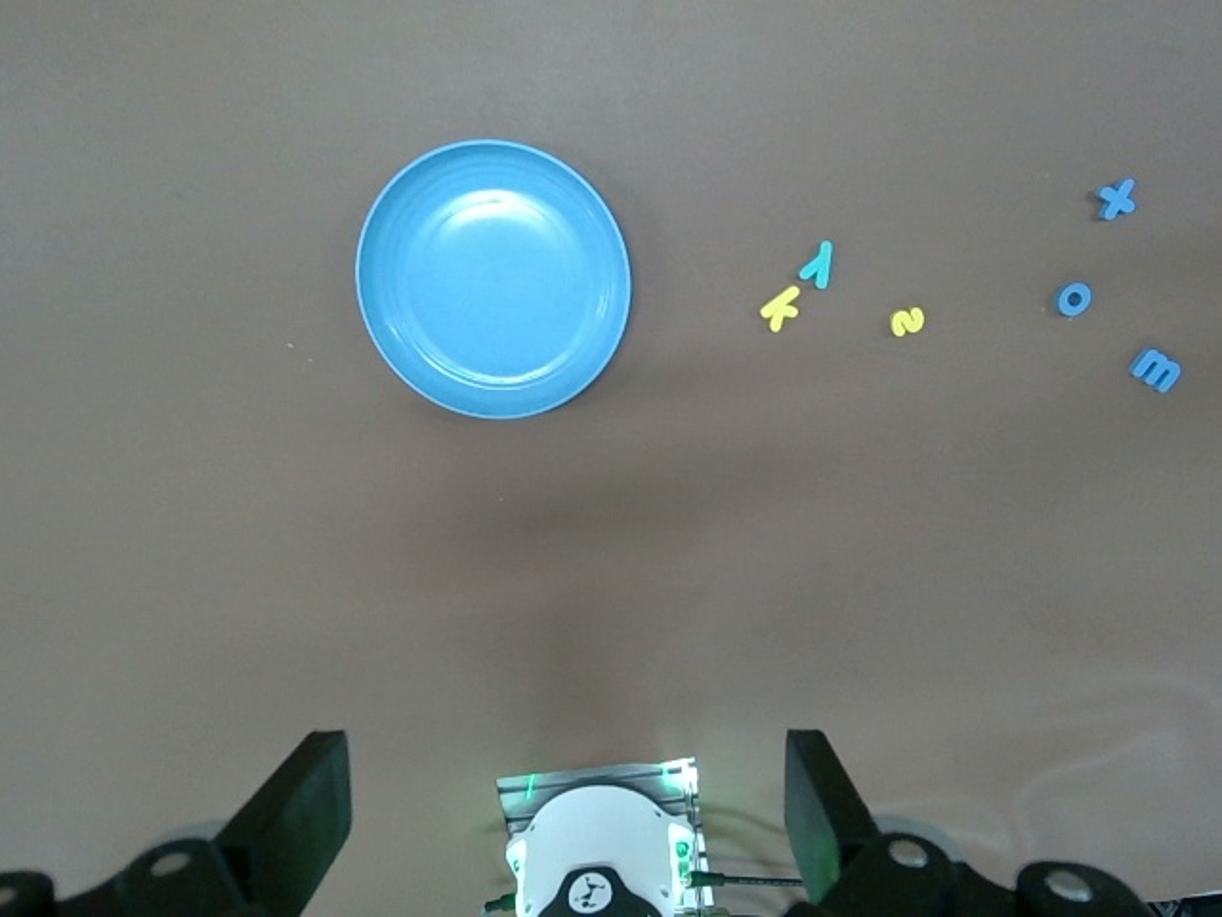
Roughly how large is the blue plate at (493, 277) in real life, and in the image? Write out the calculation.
True span ≈ 19.6 cm
Edge pixels: (492, 142), (492, 417)
Span in pixels = 417 − 142 = 275 px
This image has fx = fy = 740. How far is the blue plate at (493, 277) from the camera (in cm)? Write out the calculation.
Depth = focal length × true span ÷ span in pixels = 740 × 19.6 ÷ 275 = 52.7 cm
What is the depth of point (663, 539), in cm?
62.9
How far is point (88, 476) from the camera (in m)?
0.596
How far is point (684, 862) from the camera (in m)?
0.717
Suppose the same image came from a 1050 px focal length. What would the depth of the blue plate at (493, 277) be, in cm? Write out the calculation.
Depth = focal length × true span ÷ span in pixels = 1050 × 19.6 ÷ 275 = 74.8 cm
